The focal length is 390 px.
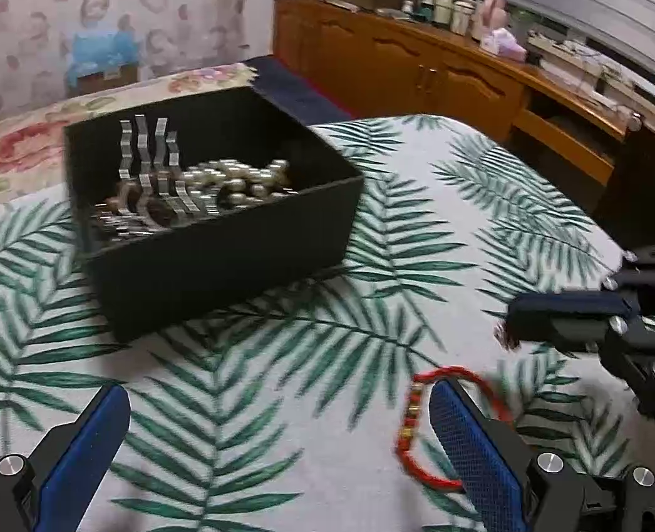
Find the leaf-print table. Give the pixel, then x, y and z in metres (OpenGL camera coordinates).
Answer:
[250, 445], at (-0.028, -0.069, -0.133)

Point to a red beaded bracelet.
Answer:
[410,431]

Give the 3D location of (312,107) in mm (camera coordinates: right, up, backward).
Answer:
(-36, 461, -1055)

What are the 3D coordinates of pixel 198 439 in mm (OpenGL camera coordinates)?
(-48, -67, -131)

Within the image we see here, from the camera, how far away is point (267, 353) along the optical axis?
16.4 cm

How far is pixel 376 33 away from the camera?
1.412 meters

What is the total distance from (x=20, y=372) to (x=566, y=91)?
1.436m

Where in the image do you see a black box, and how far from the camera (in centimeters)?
(219, 251), 14.8 centimeters

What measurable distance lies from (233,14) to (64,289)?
2.084m

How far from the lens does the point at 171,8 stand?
59.45 inches

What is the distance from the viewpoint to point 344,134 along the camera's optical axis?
1.029ft

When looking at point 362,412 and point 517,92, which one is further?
point 517,92

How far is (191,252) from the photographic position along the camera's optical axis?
5.50 inches

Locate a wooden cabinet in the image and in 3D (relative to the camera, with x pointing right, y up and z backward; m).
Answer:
(443,66), at (0.444, 0.730, -1.245)

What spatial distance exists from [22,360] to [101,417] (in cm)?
9.5

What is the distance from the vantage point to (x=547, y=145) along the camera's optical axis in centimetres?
104.2

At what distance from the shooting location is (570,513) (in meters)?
0.053

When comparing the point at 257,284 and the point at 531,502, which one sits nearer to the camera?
the point at 531,502

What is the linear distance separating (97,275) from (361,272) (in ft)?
0.437

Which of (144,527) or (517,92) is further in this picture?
(517,92)

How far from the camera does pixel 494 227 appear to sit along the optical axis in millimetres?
261
